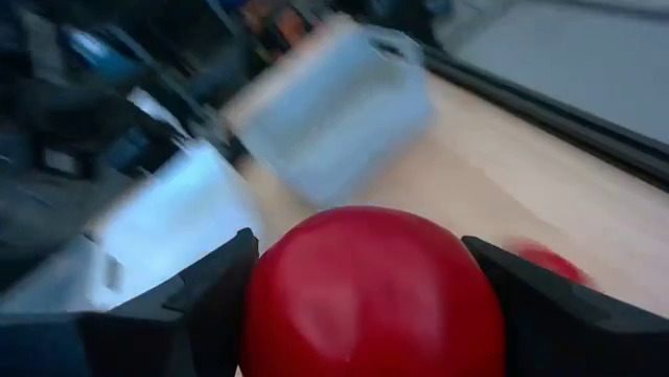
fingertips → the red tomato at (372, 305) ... 43 millimeters.
